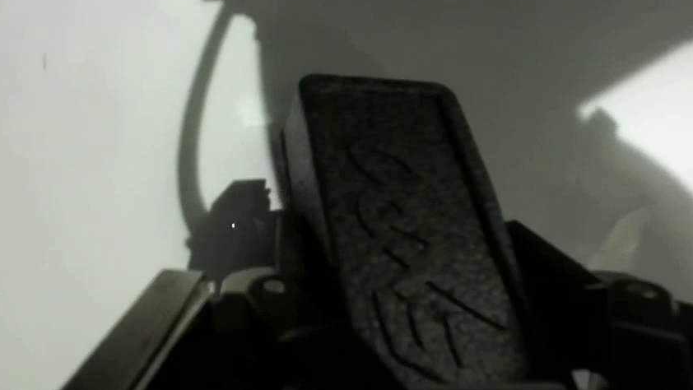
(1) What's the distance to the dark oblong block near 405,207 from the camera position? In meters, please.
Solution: Approximately 0.146 meters.
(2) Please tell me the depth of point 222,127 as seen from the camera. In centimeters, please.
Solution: About 20.2 centimeters from the camera.
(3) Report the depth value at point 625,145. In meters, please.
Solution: It's roughly 0.243 meters from the lens.
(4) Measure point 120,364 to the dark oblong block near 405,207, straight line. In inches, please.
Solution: It comes to 3.0 inches.
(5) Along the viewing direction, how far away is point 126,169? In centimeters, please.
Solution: Approximately 18.6 centimeters.
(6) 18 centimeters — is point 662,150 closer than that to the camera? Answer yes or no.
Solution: No
